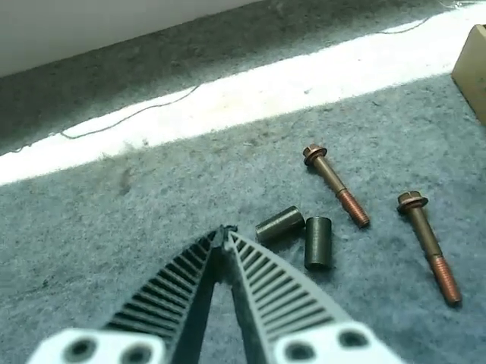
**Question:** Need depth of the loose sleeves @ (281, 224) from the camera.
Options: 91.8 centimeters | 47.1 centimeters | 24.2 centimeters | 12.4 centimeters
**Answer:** 24.2 centimeters

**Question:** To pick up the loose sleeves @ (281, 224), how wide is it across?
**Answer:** 1.7 centimeters

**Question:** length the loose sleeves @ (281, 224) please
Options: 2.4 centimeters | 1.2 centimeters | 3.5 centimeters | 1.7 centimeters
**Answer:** 3.5 centimeters

